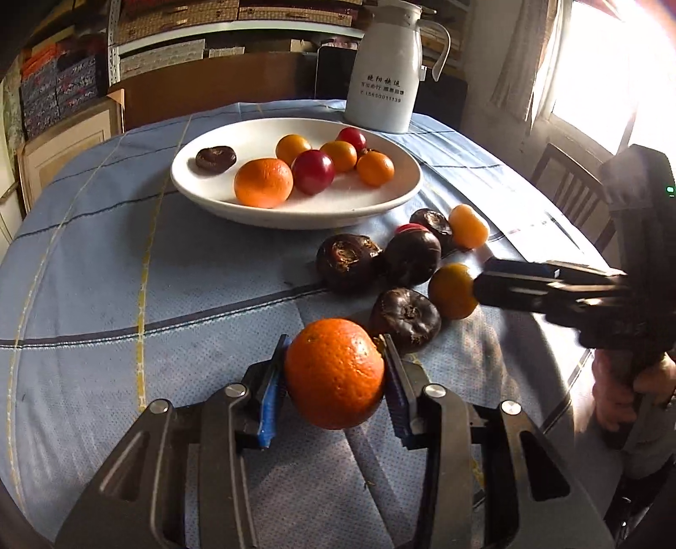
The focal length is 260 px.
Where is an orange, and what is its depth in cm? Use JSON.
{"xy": [334, 366], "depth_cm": 8.5}
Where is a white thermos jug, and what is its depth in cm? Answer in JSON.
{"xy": [385, 73], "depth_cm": 35.9}
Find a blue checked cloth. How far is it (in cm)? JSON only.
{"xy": [132, 296], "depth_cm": 14.2}
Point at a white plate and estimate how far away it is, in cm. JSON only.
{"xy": [348, 201], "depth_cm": 23.0}
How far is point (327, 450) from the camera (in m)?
0.10
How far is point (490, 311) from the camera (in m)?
0.17
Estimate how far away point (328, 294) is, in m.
0.17
